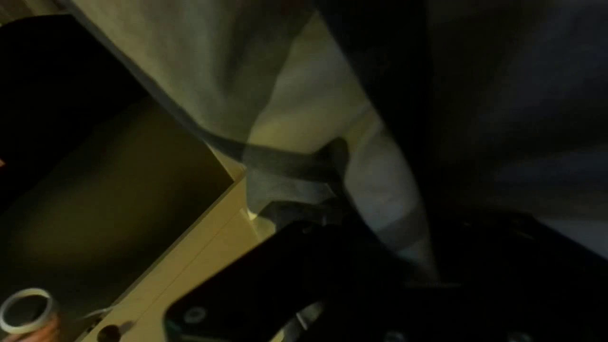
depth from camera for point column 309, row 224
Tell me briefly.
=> In camera coordinates, point column 309, row 224 has a depth of 5 in.
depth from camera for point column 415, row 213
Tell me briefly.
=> In camera coordinates, point column 415, row 213 has a depth of 4 in.
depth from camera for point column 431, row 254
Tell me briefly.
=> In camera coordinates, point column 431, row 254 has a depth of 4 in.
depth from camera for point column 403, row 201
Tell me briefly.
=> In camera coordinates, point column 403, row 201 has a depth of 4 in.
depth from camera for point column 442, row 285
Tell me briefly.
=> In camera coordinates, point column 442, row 285 has a depth of 3 in.
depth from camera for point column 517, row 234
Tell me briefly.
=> In camera coordinates, point column 517, row 234 has a depth of 5 in.
